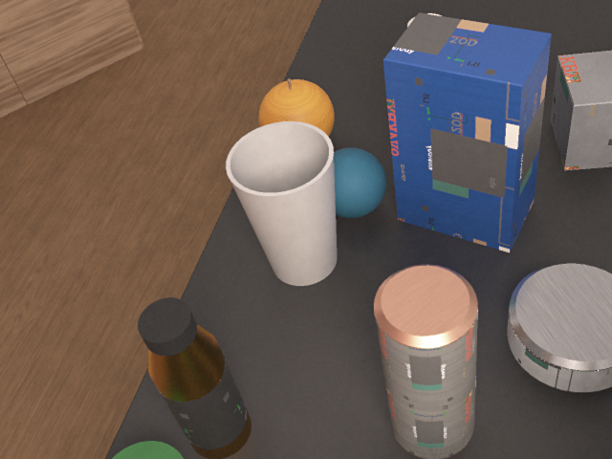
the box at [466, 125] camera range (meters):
0.487
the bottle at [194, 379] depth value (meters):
0.414
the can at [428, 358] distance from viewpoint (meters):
0.369
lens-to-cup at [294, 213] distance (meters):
0.495
